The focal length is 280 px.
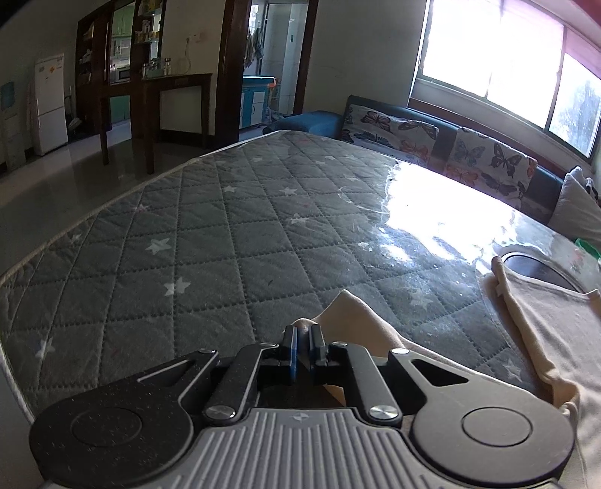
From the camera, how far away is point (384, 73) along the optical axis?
1.56m

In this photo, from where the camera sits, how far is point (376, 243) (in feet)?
0.93

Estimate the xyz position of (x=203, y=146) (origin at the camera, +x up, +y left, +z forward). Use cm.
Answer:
(116.9, 98.4, 248.6)

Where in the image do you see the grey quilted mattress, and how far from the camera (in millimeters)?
[210,241], 251 millimeters

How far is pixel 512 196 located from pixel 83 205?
297.5 centimetres

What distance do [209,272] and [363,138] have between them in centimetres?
164.9

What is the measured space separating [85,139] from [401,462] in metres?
4.70

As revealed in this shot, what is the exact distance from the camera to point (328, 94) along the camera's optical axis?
1.79 meters

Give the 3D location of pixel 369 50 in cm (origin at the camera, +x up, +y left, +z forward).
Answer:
(149.6, -47.5, 149.9)

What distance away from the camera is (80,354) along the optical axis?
13.9 cm

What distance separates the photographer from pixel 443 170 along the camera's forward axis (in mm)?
1556

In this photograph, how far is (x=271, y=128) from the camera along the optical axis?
50.25 inches

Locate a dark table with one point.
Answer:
(150, 102)

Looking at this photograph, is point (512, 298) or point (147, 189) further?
point (147, 189)

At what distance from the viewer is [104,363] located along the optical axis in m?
0.14

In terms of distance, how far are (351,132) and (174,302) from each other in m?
1.72

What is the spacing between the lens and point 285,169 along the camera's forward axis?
1.357ft

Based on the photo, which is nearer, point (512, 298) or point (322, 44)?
point (512, 298)

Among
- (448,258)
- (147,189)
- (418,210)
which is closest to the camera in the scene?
(448,258)
